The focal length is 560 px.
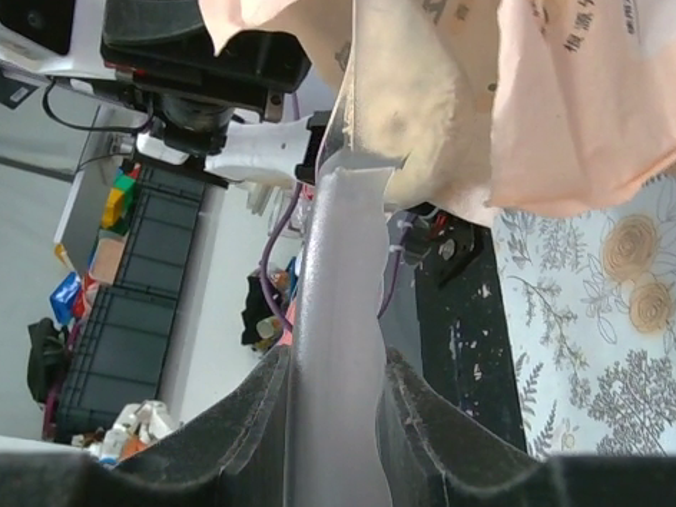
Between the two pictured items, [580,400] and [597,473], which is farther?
[580,400]

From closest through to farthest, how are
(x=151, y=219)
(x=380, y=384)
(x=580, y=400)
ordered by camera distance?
1. (x=380, y=384)
2. (x=580, y=400)
3. (x=151, y=219)

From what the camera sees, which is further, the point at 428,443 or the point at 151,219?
the point at 151,219

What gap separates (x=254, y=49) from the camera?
287mm

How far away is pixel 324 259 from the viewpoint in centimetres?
14.5

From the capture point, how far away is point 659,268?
29.5 cm

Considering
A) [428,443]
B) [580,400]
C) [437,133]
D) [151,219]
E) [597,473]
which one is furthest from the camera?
[151,219]

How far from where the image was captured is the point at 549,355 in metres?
0.36

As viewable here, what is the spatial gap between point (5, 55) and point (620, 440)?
370 millimetres

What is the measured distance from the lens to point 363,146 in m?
0.17

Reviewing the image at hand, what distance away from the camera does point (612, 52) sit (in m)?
0.17

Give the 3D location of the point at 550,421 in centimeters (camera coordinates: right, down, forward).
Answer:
(13.1, 10.4, 33.9)

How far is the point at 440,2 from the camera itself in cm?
16.9

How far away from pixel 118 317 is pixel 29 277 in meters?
0.64

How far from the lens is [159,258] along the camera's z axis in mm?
2676

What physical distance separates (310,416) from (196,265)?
271.3cm

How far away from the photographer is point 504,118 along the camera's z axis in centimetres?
15.1

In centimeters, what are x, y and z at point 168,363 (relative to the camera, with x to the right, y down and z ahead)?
(-74.2, 48.0, 244.0)

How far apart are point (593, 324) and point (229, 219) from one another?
273.0 cm

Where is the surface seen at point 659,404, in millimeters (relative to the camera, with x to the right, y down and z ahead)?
(159, 75, 271)

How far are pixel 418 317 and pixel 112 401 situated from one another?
2026 mm

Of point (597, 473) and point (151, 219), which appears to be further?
point (151, 219)

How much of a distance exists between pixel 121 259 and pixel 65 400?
2.255 ft
